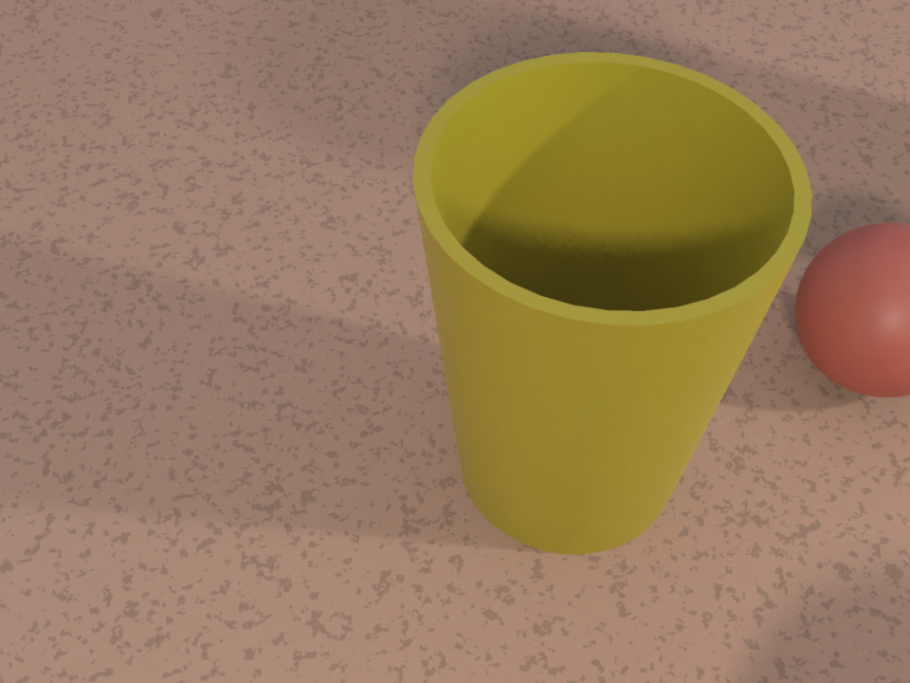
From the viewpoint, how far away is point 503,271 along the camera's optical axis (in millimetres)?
270

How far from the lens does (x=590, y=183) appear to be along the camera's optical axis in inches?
10.28

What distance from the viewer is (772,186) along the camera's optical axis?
0.230 m

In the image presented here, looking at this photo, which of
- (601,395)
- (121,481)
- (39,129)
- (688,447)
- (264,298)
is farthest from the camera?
(39,129)

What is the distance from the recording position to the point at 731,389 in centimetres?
30.3

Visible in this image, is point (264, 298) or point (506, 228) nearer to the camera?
point (506, 228)

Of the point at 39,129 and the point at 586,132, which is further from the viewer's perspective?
the point at 39,129

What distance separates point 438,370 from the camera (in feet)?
1.000

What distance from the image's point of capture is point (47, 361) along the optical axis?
304 millimetres

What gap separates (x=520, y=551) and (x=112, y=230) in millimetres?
141

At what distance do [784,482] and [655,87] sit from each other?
98mm

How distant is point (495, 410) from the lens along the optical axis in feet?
0.771

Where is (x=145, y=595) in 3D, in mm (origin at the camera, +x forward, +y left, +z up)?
(265, 65, -53)

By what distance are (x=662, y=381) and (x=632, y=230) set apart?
60 millimetres

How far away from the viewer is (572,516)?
0.257 metres

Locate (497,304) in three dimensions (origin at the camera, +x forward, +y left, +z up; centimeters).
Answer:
(20.6, -0.7, 0.6)
